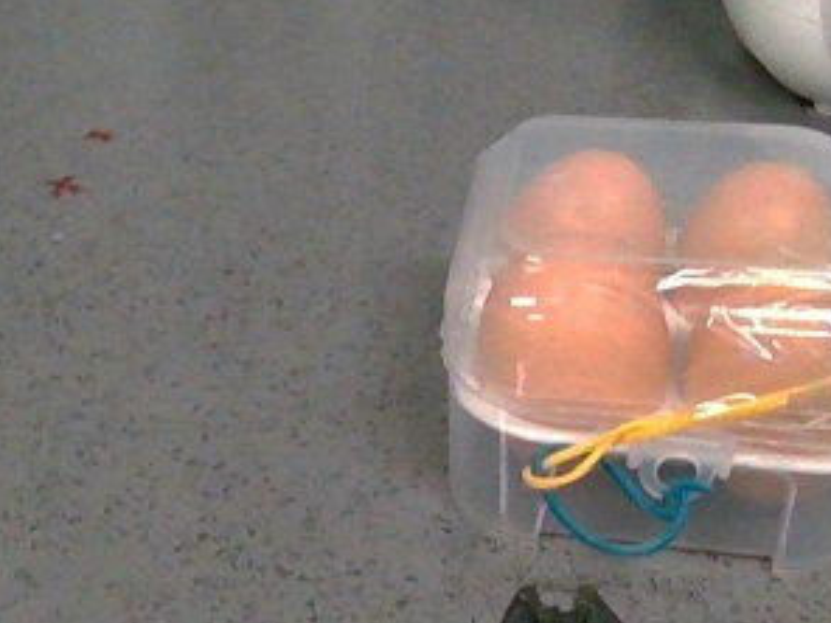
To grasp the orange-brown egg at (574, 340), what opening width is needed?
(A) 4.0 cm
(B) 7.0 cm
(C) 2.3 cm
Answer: A
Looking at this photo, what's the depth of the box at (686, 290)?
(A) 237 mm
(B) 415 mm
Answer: A
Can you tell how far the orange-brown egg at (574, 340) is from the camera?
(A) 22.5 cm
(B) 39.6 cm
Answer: A
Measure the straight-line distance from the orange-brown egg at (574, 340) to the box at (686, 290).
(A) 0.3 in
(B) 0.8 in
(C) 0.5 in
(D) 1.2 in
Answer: D
